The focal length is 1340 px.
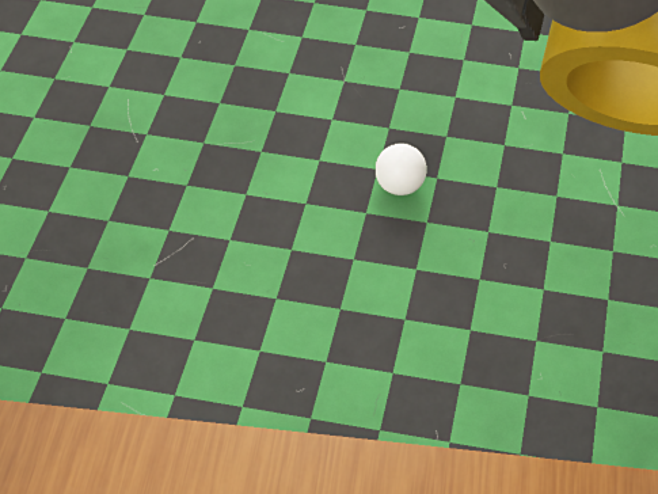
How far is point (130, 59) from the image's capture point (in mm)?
952

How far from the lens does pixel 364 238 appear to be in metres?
0.841

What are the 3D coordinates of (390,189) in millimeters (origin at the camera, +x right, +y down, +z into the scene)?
(39, -37, 850)

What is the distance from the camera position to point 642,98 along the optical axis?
0.745 meters

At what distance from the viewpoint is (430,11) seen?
0.984 meters

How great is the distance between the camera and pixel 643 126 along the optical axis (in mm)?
743

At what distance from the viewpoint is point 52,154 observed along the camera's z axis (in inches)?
35.13

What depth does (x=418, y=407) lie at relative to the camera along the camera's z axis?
759 millimetres

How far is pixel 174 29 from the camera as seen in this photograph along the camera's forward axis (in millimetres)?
973

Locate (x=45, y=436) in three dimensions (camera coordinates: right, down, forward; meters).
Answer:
(-0.156, 0.104, 0.751)

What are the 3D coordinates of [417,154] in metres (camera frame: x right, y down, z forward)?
(0.056, -0.059, 0.847)

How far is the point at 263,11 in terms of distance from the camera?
0.985 m

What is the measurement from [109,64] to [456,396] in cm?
36.3
